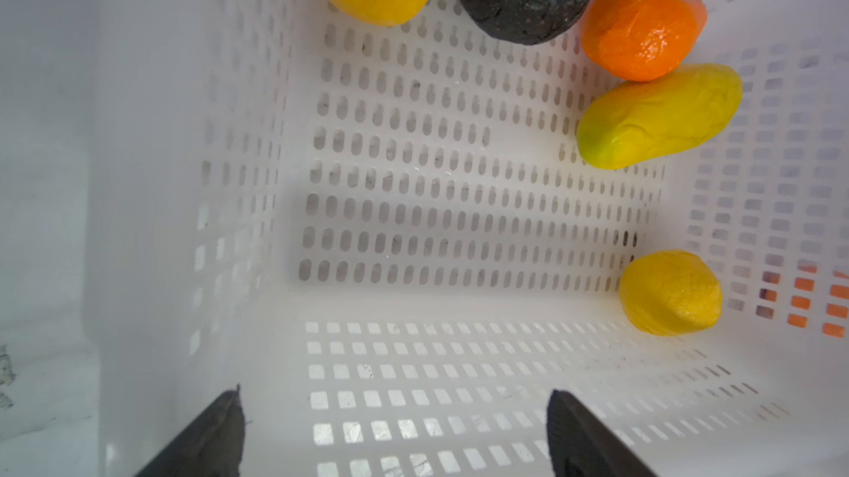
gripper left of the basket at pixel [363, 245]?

No.

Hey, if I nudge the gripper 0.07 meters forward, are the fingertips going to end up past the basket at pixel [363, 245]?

No.

